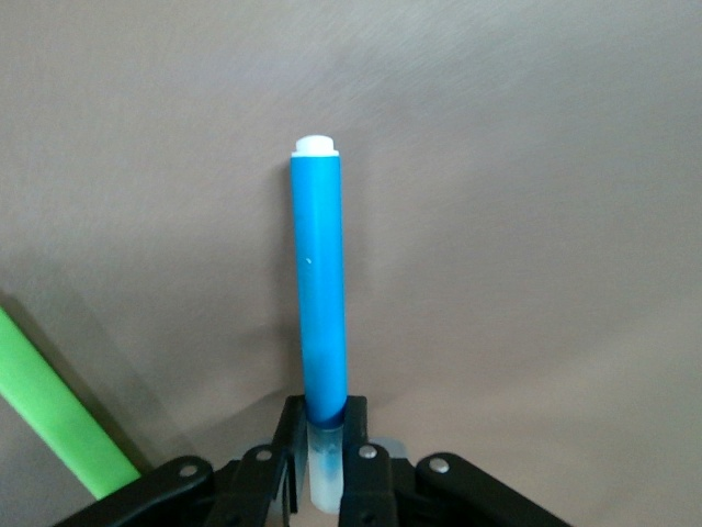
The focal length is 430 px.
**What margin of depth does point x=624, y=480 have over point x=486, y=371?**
2.9 centimeters

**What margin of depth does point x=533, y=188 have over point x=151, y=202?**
2.3 centimeters

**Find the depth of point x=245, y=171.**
15.2 centimeters

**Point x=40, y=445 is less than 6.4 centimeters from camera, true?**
No

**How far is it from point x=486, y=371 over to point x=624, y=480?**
10.7 centimeters

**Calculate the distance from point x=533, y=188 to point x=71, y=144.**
17.1 centimeters

